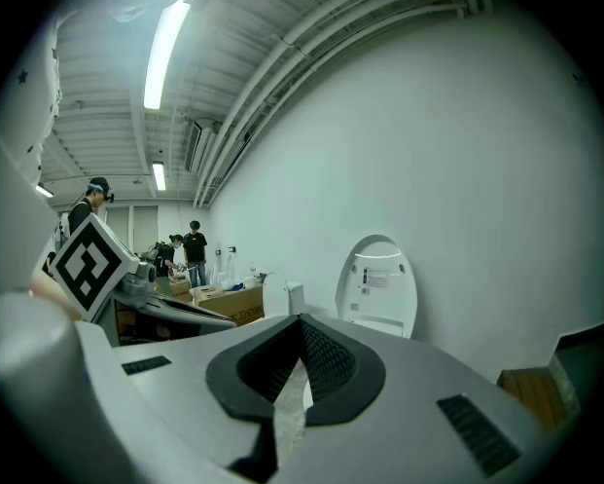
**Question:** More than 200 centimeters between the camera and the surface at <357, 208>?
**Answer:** Nope

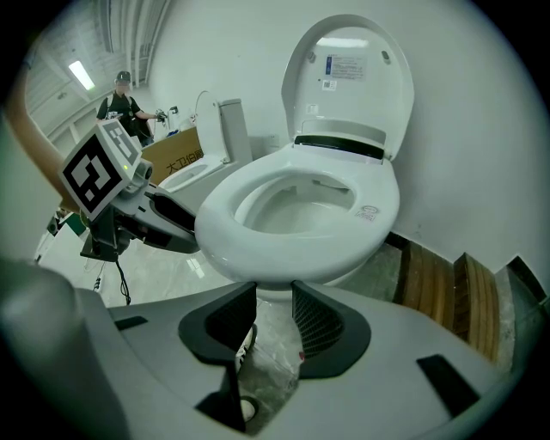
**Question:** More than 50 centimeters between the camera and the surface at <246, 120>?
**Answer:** Yep

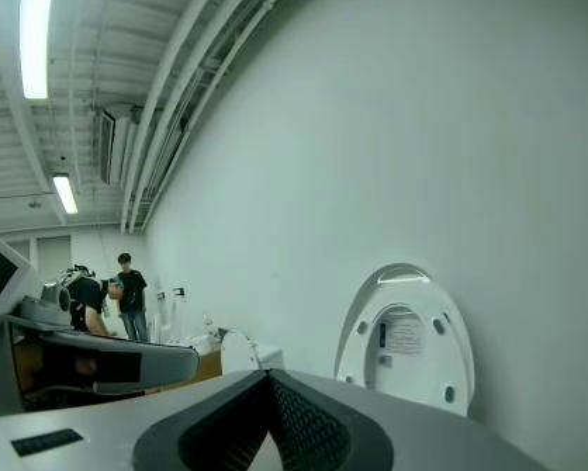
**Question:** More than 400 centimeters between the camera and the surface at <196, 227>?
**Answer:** Nope

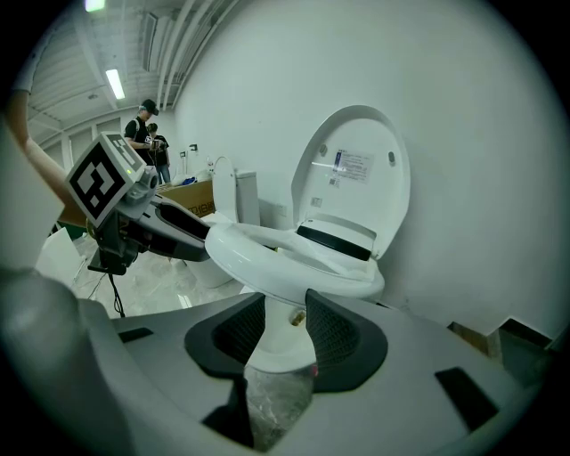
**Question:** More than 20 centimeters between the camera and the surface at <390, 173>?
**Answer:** Yep

